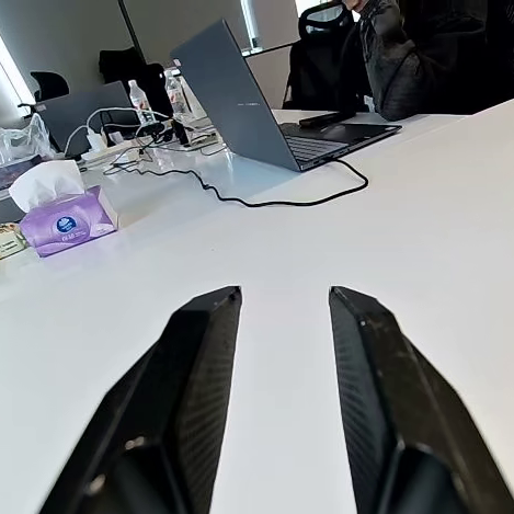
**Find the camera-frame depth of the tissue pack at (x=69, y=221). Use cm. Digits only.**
54.3

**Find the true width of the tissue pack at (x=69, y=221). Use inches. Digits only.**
3.0

